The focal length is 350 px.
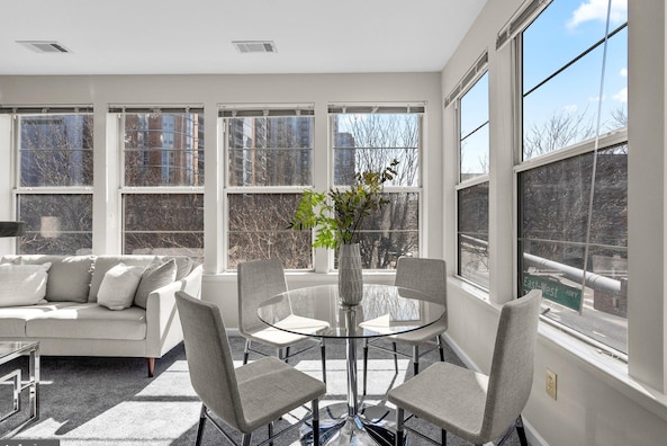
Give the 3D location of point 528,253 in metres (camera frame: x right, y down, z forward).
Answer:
(1.19, 0.19, 2.14)

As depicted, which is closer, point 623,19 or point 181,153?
point 623,19

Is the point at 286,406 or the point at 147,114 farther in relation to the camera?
the point at 147,114

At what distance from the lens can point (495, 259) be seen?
93.2 inches

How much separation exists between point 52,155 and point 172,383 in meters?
2.97

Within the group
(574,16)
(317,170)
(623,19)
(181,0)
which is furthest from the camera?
(317,170)

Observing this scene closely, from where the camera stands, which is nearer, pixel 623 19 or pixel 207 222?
pixel 623 19

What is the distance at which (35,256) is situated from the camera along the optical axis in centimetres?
353

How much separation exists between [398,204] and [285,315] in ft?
7.48

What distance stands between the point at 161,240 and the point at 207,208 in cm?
63

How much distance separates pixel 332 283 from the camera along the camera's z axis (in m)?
3.63

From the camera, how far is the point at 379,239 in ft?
12.4

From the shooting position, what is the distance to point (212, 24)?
9.16 feet

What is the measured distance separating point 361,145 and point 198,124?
1.77 metres

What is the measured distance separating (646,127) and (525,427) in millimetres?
1620

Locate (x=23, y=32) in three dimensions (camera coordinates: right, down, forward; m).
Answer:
(-2.51, -1.54, 2.93)

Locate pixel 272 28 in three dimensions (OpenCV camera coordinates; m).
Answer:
(-0.48, -1.55, 2.85)

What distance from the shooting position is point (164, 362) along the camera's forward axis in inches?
119

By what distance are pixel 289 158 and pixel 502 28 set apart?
2.28 meters

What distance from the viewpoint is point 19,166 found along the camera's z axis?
396 centimetres

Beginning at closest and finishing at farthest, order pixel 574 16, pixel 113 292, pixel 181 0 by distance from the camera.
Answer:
pixel 574 16 < pixel 181 0 < pixel 113 292

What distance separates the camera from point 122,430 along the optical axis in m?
2.05

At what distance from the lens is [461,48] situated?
302cm
